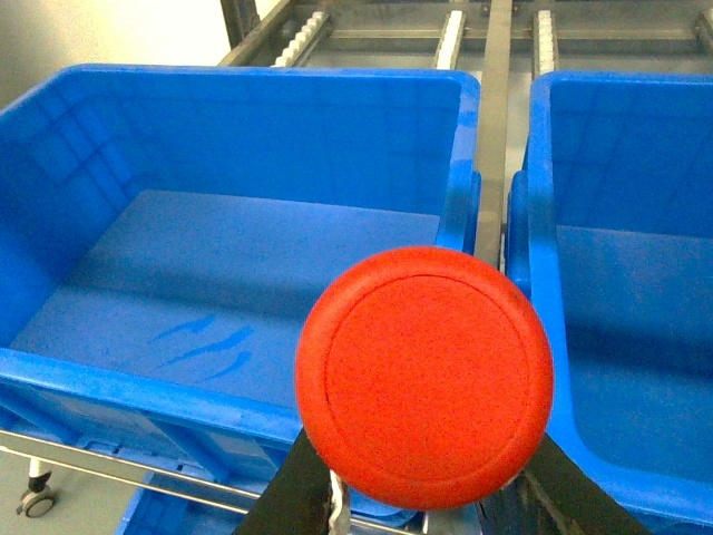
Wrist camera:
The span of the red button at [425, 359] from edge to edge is 34 mm.
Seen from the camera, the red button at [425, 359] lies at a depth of 59 mm.
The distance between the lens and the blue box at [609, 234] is 450 mm.
